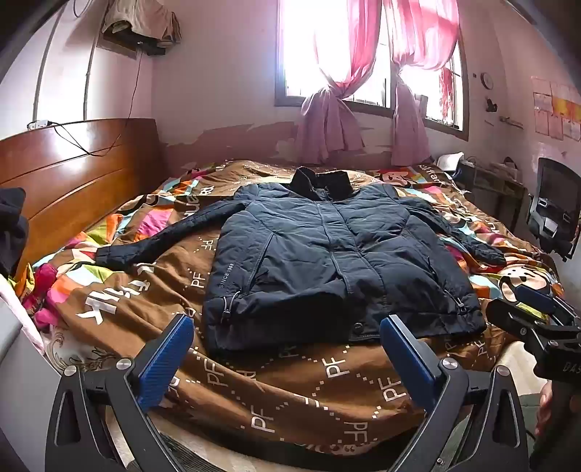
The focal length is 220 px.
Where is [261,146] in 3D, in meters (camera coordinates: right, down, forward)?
(-0.171, -0.737, 1.418)

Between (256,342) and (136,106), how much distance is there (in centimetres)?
155.8

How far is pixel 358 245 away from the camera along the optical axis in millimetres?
442

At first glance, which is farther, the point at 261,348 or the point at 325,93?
the point at 325,93

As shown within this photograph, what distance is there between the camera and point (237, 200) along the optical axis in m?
0.592

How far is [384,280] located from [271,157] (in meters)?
1.363

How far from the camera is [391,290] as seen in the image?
305mm

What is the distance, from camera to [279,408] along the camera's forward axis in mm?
197

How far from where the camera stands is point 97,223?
70.2cm

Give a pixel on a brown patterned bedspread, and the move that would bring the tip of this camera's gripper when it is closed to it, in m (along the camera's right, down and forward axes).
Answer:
(291,391), offset (0.006, 0.124, 0.091)

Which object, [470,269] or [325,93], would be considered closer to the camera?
[470,269]

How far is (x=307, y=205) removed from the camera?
624 mm

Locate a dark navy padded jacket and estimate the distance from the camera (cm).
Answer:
(326, 261), 39.3 cm

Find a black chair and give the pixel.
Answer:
[555, 210]

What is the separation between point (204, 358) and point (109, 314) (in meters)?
0.174

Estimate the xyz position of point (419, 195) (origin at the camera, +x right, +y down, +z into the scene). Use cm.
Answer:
(75.3, -32.3, 107.8)

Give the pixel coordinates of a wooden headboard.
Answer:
[72,174]

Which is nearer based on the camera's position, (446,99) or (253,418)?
(253,418)

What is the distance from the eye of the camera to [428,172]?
127.3 centimetres

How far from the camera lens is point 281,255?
39.6 centimetres

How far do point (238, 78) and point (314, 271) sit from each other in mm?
1504
